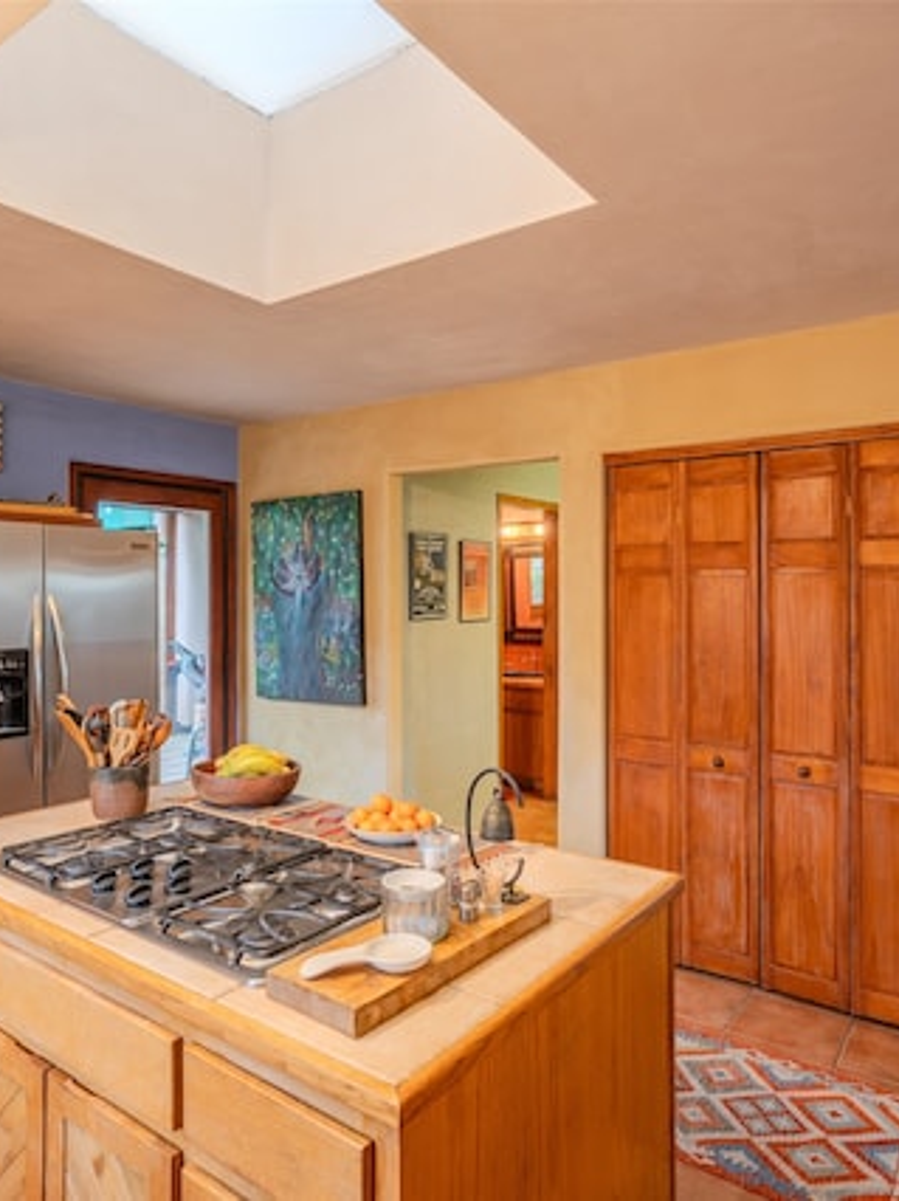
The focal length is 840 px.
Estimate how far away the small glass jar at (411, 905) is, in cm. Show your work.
Endpoints: (432, 870), (432, 944)
Real size ≈ 11.8 cm
Size in the image = 944 − 870 = 74 px
Distance = focal length × real size / size in the image = 840 × 11.8 / 74 = 133.9 cm
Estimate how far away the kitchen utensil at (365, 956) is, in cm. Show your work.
Endpoints: (300, 963), (432, 953)
Real size ≈ 19.4 cm
Size in the image = √((432 − 300)² + (963 − 953)²) = 132 px
Distance = focal length × real size / size in the image = 840 × 19.4 / 132 = 123.5 cm
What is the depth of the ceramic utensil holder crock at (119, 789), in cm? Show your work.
Endpoints: (89, 792), (149, 792)
Real size ≈ 15.3 cm
Size in the image = 149 − 89 = 60 px
Distance = focal length × real size / size in the image = 840 × 15.3 / 60 = 214.2 cm
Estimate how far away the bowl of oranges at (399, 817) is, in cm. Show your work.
Endpoints: (344, 821), (442, 824)
Real size ≈ 22.3 cm
Size in the image = √((442 − 344)² + (824 − 821)²) = 98 px
Distance = focal length × real size / size in the image = 840 × 22.3 / 98 = 191.1 cm
